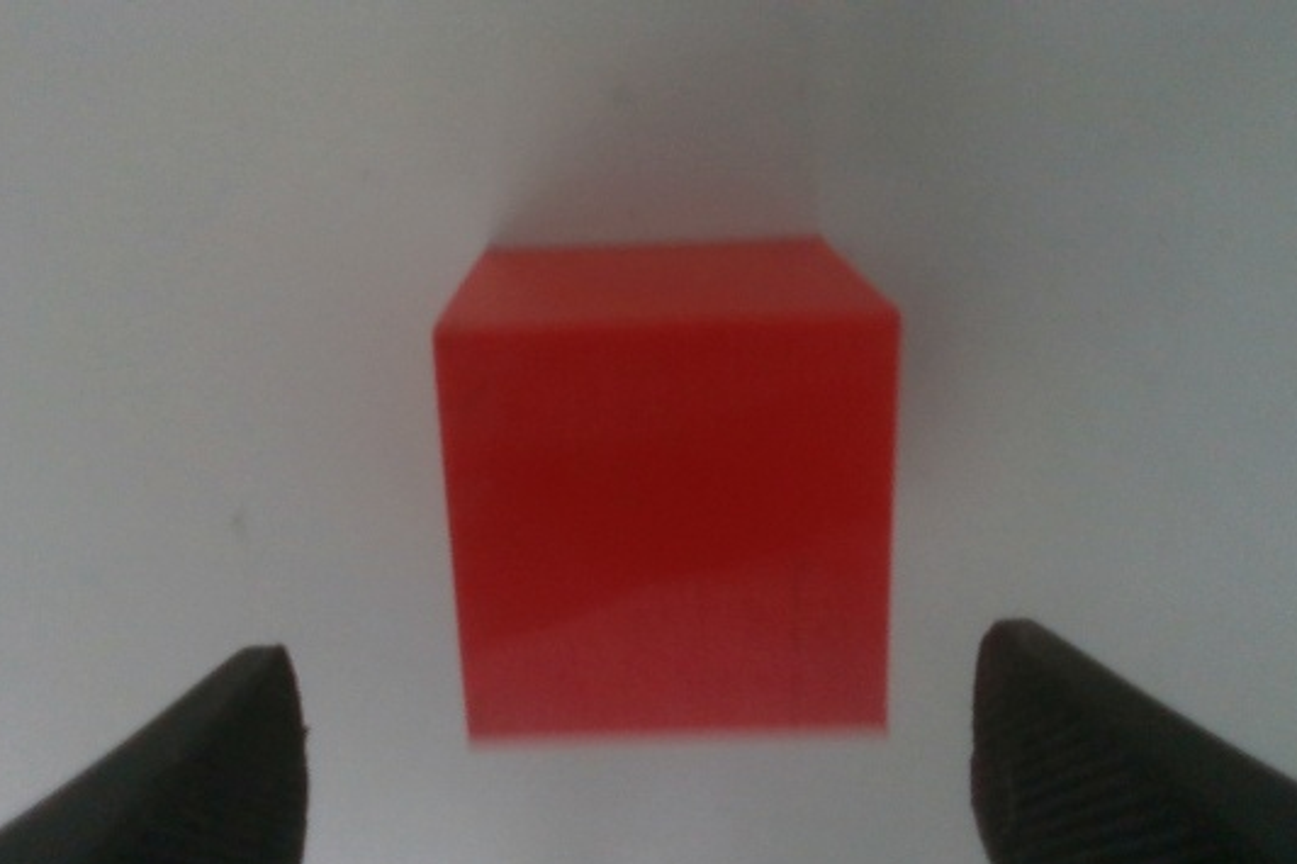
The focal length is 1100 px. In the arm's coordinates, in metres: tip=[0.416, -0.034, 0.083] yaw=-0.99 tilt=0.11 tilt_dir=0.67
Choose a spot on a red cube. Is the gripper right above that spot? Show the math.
Red cube: at (665, 376)
Where the gripper would land: (657, 677)
Gap right in the picture ~ 0.002 m
Gap up in the picture ~ 0.034 m
Picture right, in the arm's axes = (cos(yaw), sin(yaw)) = (cos(-0.99), sin(-0.99)) = (0.549, -0.836)
Picture up, in the arm's axes = (-sin(yaw), cos(yaw)) = (0.836, 0.549)
Move = gap right * picture right + gap up * picture up = 0.002 * (0.549, -0.836) + 0.034 * (0.836, 0.549) = (0.030, 0.017) m
Goal = tip + move = (0.416, -0.034) + (0.030, 0.017) = (0.446, -0.017) m
Length of the move = sqrt(0.030**2 + 0.017**2) = 0.034 m
Lined up (within 0.02 m)? 0.034 >= 0.02, so no
